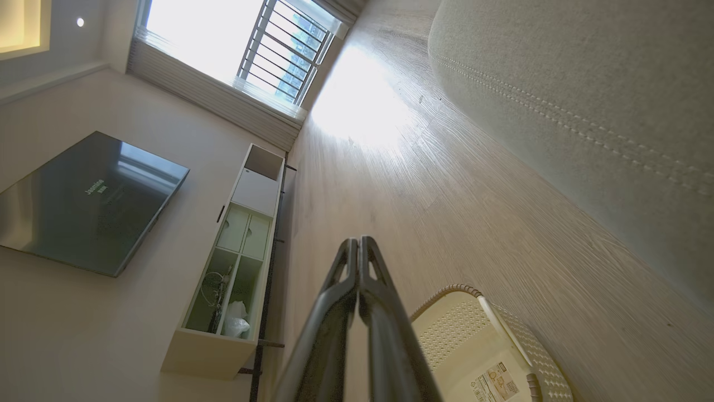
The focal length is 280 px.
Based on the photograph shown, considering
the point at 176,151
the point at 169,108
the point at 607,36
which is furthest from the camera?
the point at 169,108

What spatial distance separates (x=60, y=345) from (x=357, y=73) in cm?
225.8

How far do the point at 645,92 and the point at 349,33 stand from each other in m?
3.443

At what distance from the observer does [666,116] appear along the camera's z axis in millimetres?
123

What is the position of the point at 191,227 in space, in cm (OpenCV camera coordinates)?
(-117.3, 18.9, 197.3)

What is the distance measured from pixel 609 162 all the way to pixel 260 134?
12.111 ft

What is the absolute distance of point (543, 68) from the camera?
0.191 metres

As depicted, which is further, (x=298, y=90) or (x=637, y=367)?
(x=298, y=90)

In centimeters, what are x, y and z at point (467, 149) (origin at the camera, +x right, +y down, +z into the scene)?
(30.5, -13.9, 75.5)

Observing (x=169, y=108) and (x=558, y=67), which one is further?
(x=169, y=108)

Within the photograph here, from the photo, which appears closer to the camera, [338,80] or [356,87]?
[356,87]

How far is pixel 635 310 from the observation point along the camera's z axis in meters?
0.356

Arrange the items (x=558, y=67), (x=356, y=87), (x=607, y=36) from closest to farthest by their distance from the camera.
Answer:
(x=607, y=36) → (x=558, y=67) → (x=356, y=87)

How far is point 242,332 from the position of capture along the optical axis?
133.0 centimetres

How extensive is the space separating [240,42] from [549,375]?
373.2 cm

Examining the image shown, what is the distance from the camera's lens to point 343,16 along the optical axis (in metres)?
2.945

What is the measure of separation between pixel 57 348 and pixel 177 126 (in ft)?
7.130

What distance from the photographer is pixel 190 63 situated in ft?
9.756

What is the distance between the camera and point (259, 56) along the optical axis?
3.194 metres

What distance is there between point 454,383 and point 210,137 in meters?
3.099

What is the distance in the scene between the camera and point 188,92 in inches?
122.98

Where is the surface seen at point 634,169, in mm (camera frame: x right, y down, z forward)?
(144, -16, 138)

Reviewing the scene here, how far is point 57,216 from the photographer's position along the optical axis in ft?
4.735
